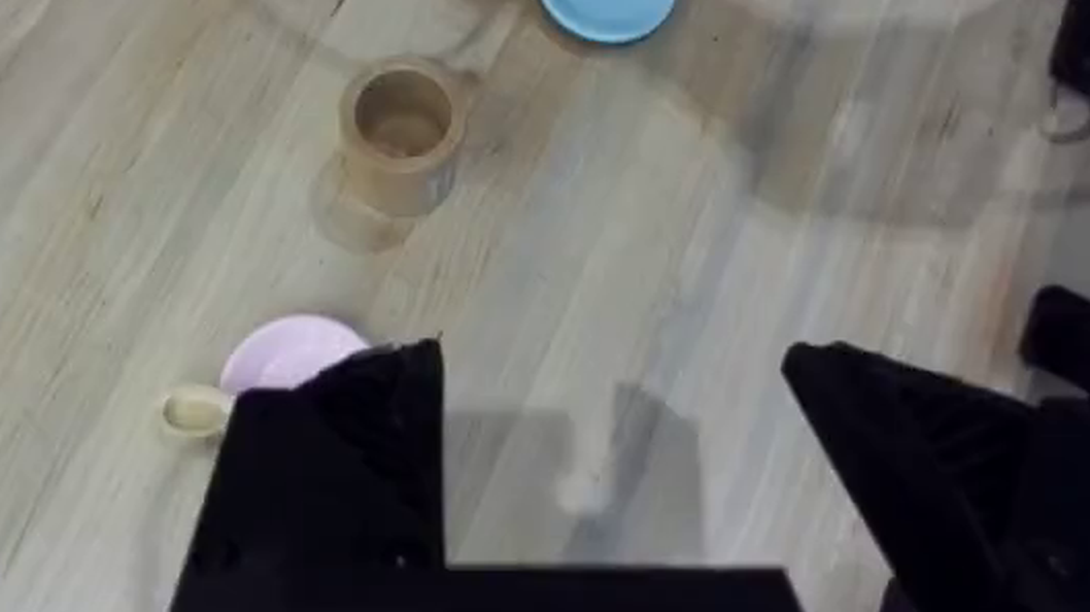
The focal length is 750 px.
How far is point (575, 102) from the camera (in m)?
0.410
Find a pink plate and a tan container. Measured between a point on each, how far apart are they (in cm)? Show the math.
Pink plate: at (297, 345), depth ≈ 36.2 cm
Tan container: at (402, 99), depth ≈ 36.0 cm
Gap across the image ≈ 12.8 cm
Depth gap = 36.2 − 36.0 = 0.2 cm
Straight-line distance = √(gap across the image² + depth gap²) = √(12.8² + 0.2²) = 12.8 cm
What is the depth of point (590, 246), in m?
0.392
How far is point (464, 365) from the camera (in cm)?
37.3
